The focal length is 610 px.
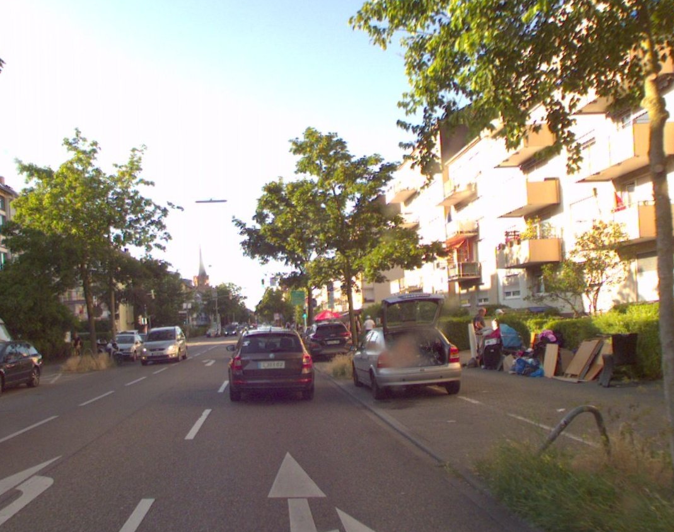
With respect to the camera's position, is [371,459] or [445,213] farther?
[445,213]

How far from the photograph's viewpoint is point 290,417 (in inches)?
386

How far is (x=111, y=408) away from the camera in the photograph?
444 inches

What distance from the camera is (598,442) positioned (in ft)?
17.6

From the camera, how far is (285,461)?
6657 mm

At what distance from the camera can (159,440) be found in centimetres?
776

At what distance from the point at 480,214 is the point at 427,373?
1231 inches

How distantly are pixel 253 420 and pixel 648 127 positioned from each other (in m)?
6.74

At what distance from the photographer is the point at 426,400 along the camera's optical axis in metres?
11.5

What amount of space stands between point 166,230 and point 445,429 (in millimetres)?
18644

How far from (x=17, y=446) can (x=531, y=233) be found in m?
26.8

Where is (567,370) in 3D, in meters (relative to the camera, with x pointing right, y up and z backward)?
(4.79, -2.26, -13.78)

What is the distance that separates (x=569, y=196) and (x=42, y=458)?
27.9 m

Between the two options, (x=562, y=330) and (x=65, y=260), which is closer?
(x=562, y=330)

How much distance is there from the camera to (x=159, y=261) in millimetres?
28220

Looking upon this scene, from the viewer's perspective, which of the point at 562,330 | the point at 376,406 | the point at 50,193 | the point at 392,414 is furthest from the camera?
the point at 50,193

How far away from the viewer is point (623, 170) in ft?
83.8

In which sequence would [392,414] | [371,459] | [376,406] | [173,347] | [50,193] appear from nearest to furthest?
1. [371,459]
2. [392,414]
3. [376,406]
4. [50,193]
5. [173,347]

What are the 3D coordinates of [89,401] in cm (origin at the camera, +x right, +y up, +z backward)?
(-557, -299, -1284)

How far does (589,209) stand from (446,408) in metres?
21.0

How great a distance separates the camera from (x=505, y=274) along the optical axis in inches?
1480

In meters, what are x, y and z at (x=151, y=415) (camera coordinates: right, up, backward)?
(-3.32, -2.60, -10.24)

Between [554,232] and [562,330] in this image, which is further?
[554,232]
